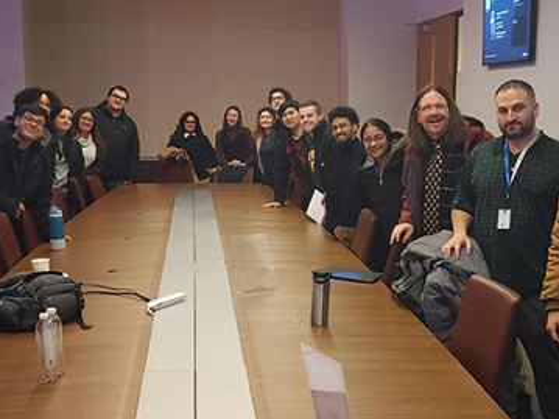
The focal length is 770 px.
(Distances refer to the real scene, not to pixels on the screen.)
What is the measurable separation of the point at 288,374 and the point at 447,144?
1.88 metres

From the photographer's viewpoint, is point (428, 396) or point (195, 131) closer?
point (428, 396)

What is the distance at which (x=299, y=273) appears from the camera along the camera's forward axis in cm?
323

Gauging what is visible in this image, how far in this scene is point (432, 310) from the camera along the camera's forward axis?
2.91 metres

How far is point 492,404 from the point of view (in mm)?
1824

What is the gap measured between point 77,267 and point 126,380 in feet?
4.73

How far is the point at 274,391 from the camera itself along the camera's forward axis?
194 centimetres

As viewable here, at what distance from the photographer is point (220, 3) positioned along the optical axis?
988cm

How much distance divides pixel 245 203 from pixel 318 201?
132cm

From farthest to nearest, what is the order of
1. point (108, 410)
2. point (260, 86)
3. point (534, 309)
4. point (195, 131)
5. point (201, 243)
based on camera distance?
point (260, 86) > point (195, 131) > point (201, 243) > point (534, 309) > point (108, 410)

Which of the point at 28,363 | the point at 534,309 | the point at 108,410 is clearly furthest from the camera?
the point at 534,309

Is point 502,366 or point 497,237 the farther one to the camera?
point 497,237

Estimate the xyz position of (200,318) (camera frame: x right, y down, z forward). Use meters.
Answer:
(-0.26, 0.36, 2.58)

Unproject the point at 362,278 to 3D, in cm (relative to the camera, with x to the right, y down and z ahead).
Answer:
(33, 27, 307)

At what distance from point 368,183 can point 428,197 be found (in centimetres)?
62

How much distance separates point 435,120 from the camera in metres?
3.60

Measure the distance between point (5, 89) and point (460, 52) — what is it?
503 centimetres

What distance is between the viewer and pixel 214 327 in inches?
97.3

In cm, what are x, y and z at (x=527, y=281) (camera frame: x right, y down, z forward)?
(97, 28, 296)

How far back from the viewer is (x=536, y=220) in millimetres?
2927

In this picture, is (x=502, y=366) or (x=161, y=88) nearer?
(x=502, y=366)

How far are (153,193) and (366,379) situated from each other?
445cm

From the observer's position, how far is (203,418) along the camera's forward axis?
180 cm
